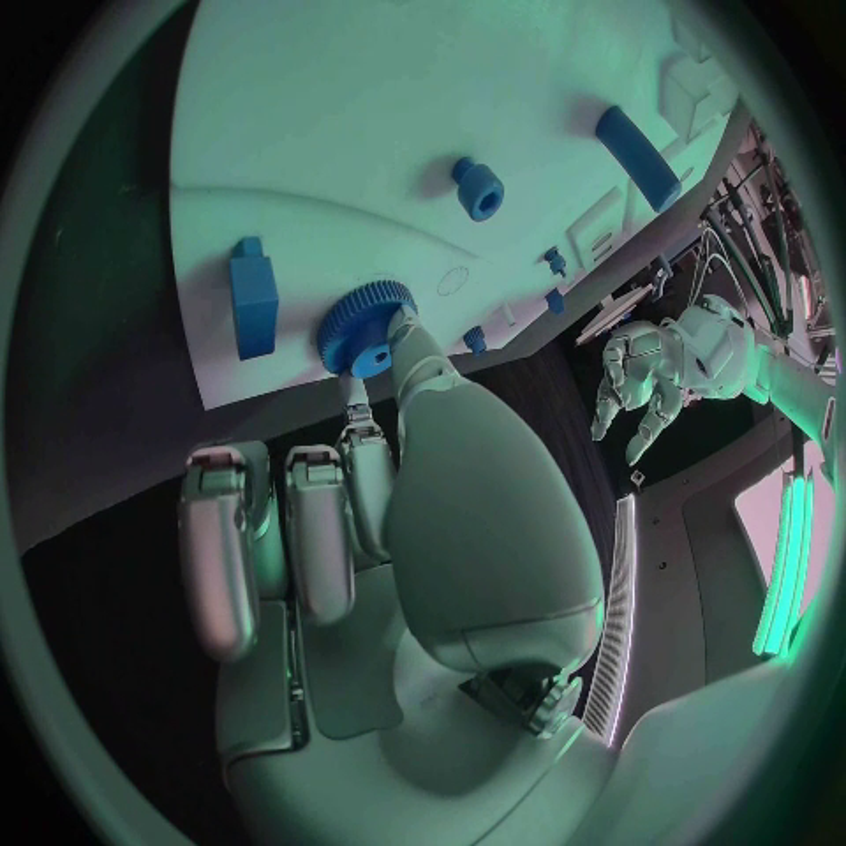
[request] How far is the blue gear at (353, 335) away from the blue block at (251, 274)?
[reply] Around 0.063 m.
[request] Need to know how long the blue block at (251, 274) is before moving on.
[reply] Around 0.030 m.
[request] In this image, which is closer: the blue block at (251, 274) or the blue gear at (353, 335)?
[reply] The blue block.
